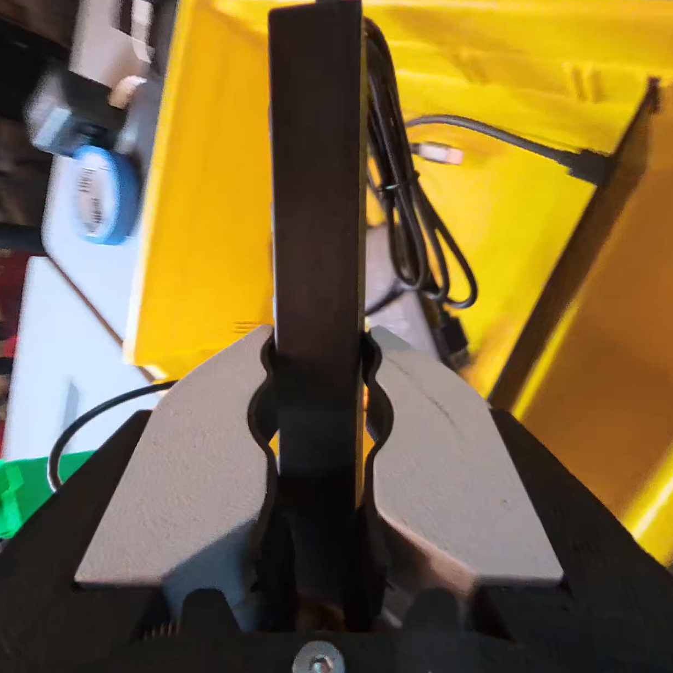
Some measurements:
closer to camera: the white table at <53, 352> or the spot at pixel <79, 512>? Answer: The spot at pixel <79, 512>
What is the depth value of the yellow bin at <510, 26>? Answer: 0.152 metres
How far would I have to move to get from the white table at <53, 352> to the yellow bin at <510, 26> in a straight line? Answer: 0.609 metres
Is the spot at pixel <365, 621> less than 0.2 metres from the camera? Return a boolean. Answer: True
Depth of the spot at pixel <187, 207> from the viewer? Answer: 0.272 metres
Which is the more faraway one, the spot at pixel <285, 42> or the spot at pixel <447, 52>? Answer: The spot at pixel <447, 52>
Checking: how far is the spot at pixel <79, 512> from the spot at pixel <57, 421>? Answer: 0.614 metres
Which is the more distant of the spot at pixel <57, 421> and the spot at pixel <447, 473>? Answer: The spot at pixel <57, 421>
